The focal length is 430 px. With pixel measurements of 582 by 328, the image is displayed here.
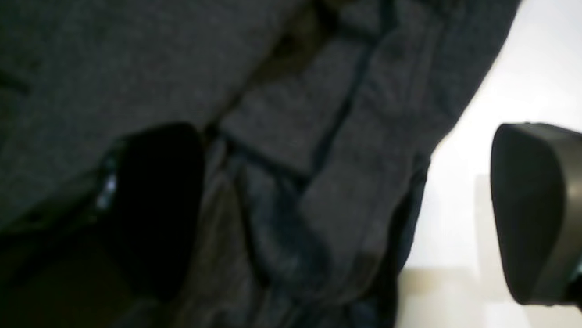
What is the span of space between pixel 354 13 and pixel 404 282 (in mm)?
104

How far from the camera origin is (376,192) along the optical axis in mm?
149

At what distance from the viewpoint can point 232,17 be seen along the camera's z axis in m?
0.160

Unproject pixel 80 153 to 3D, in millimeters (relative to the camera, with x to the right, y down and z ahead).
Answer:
(-72, -3, 160)

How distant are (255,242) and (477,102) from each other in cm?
9.9

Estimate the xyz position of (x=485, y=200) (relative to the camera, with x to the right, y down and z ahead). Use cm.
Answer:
(7.4, 1.4, 15.1)

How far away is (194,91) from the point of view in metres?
0.160

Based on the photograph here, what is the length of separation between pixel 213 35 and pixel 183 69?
0.64 inches

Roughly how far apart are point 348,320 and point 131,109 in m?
0.108

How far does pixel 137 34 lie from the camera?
0.164 meters

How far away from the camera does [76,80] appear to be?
0.166 metres

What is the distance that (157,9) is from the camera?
6.47 inches

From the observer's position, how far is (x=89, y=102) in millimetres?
161

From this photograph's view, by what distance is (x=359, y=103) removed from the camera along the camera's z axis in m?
0.154

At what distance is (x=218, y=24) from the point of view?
161 millimetres

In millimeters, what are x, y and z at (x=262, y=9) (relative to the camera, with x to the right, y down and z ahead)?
(-9, -56, 159)

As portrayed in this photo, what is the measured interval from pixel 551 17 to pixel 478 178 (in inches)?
2.73

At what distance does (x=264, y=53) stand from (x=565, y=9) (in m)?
0.118
